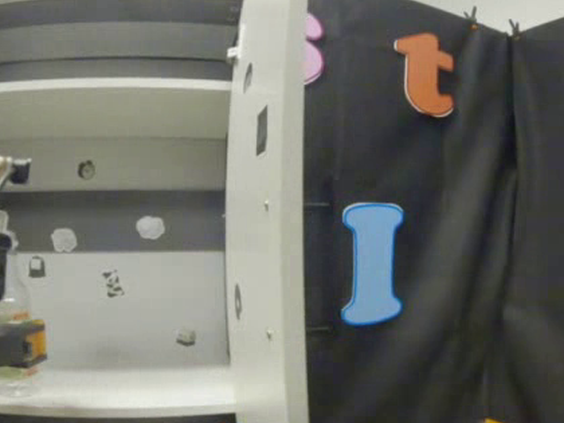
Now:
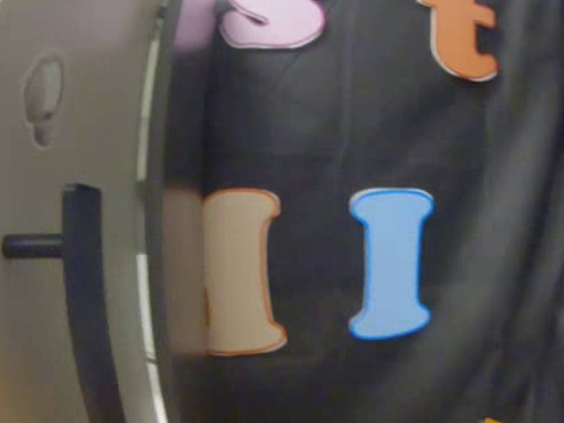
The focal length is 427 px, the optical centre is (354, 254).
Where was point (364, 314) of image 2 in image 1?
[352, 305]
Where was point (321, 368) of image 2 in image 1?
[321, 348]
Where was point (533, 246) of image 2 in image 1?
[481, 249]
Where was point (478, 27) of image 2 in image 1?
[440, 71]
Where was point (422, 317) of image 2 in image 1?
[396, 307]
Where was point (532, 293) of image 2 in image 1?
[481, 287]
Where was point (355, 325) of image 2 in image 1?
[345, 313]
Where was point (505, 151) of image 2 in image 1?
[459, 173]
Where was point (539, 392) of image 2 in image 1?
[492, 370]
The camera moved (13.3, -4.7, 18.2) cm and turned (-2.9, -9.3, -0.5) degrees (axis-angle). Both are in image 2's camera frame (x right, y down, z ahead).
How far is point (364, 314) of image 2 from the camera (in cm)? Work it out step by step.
In image 1: (352, 305)
Lens distortion: too large to triangulate
Depth by eye ≈ 78.4 cm
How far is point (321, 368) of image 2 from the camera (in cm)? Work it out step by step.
In image 1: (321, 348)
Lens distortion: too large to triangulate
Depth by eye ≈ 76.9 cm
